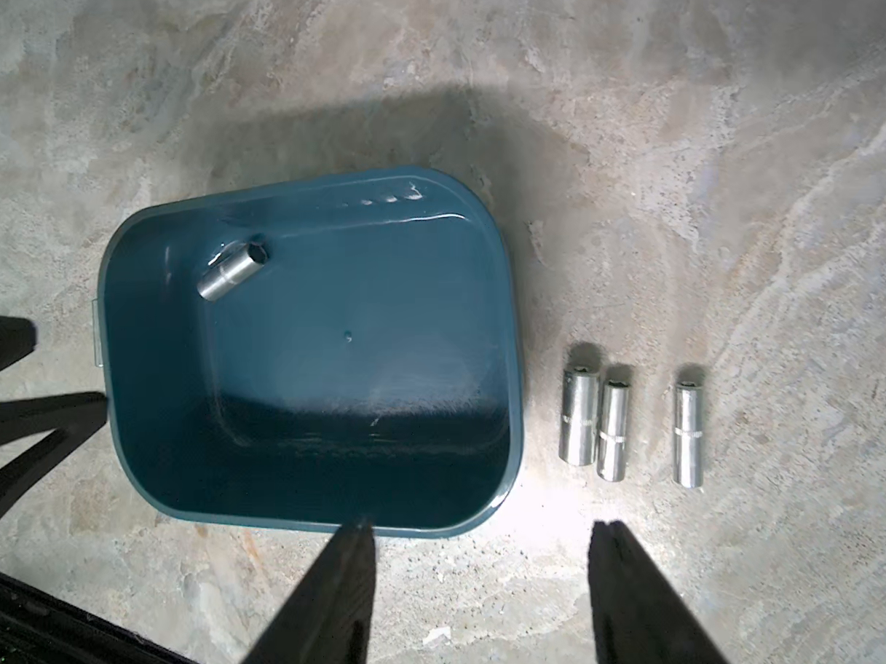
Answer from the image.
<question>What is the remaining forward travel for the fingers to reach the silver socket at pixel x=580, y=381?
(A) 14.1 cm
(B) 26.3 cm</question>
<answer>(A)</answer>
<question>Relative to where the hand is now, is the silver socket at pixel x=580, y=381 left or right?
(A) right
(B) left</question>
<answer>(A)</answer>
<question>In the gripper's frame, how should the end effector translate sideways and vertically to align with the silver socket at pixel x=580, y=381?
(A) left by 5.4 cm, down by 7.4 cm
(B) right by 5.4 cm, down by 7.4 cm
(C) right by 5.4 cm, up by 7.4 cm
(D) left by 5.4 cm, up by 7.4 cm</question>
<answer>(B)</answer>
